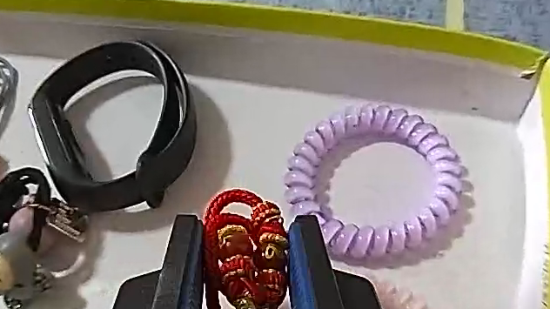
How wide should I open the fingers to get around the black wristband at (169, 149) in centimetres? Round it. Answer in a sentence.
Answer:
Width-wise, the black wristband at (169, 149) comes in at 5 centimeters.
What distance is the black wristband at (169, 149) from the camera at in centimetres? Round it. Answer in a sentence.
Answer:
The black wristband at (169, 149) is at a depth of 16 centimeters.
